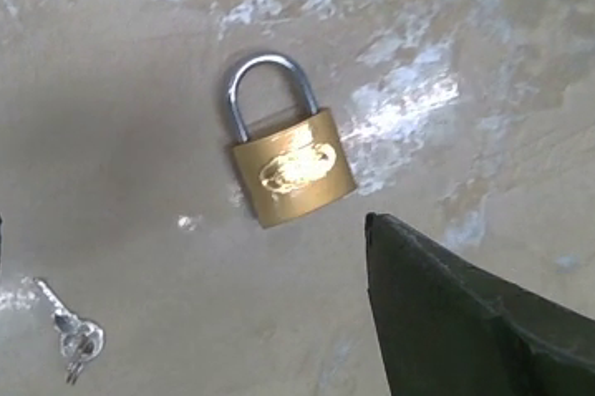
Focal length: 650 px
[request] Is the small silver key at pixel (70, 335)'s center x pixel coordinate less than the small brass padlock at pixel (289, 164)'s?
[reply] Yes.
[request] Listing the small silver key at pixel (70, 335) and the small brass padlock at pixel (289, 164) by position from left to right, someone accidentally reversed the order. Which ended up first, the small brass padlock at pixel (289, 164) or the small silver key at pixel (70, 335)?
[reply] The small brass padlock.
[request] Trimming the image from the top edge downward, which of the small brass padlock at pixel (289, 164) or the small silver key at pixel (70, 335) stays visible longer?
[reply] The small silver key.
